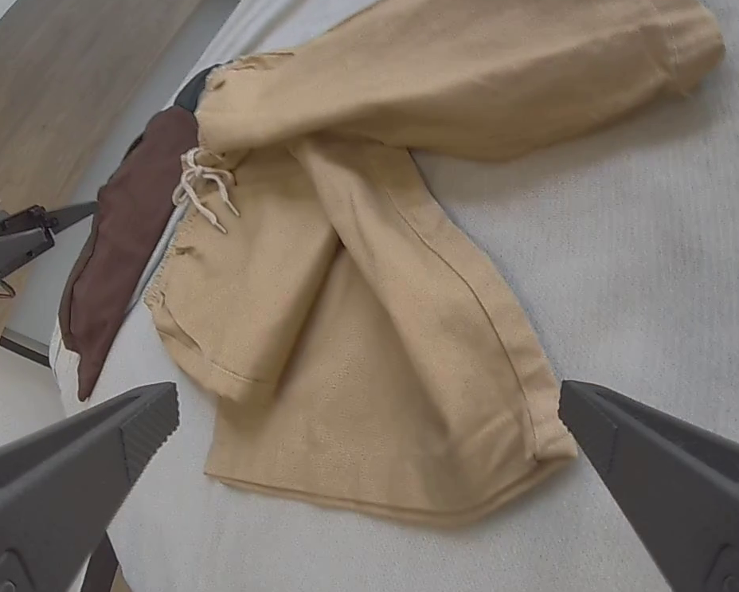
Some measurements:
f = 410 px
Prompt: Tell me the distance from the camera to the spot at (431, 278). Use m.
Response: 0.163

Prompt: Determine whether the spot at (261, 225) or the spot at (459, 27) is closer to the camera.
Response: spot at (459, 27)

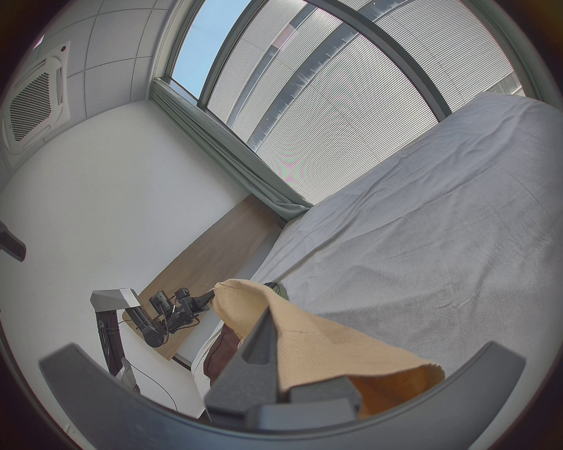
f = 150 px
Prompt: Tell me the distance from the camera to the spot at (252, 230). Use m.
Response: 1.325

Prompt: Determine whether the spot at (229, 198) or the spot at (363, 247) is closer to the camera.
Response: spot at (363, 247)

